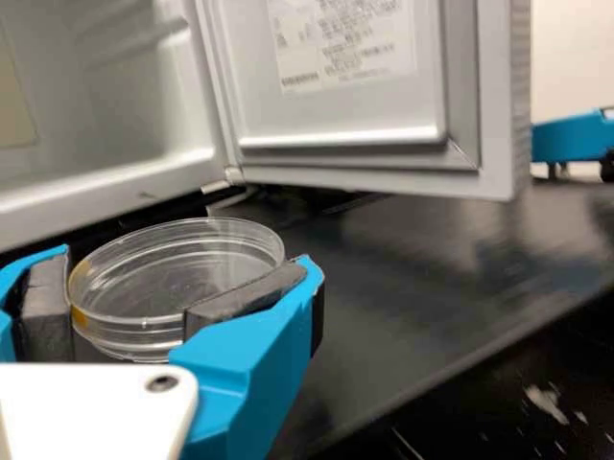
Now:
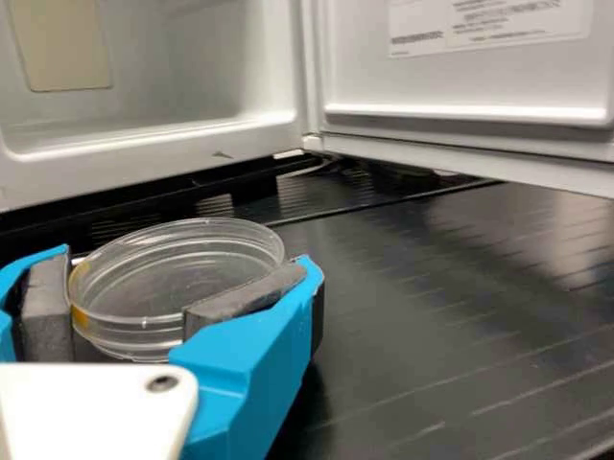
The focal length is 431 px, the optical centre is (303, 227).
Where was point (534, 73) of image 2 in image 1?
[387, 103]
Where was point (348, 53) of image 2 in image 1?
[250, 94]
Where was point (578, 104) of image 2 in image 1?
[419, 126]
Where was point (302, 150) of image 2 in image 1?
[226, 182]
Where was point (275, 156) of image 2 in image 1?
[204, 190]
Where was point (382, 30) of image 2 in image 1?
[273, 74]
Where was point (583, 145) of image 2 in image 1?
[428, 157]
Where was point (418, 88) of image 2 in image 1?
[309, 121]
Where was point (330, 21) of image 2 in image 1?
[231, 68]
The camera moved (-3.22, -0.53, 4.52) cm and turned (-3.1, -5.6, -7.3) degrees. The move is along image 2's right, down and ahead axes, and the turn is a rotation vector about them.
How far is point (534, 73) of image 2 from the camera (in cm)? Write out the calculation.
Same point in image 1: (387, 103)
Lens distortion: small
Without the rotation = (387, 103) rotated by (3.1, 5.6, 7.3) degrees = (451, 89)
Parallax in x = 451 - 534 = -83 px
Pixels from centre = 451 - 303 = 148 px
Depth = (focal length · move right - pixels from centre · move ahead) / parallax = (431 · (-3.22) - 148 · 4.52) / (-83) = (-1387.82 - 668.96) / (-83) = -2056.78 / (-83) = 24.8 cm
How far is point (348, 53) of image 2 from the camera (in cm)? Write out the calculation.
Same point in image 1: (250, 94)
Lens distortion: small
Without the rotation = (250, 94) rotated by (3.1, 5.6, 7.3) degrees = (311, 66)
Parallax in x = 311 - 348 = -37 px
Pixels from centre = 311 - 303 = 8 px
Depth = (focal length · move right - pixels from centre · move ahead) / parallax = (431 · (-3.22) - 8 · 4.52) / (-37) = (-1387.82 - 36.16) / (-37) = -1423.98 / (-37) = 38.5 cm
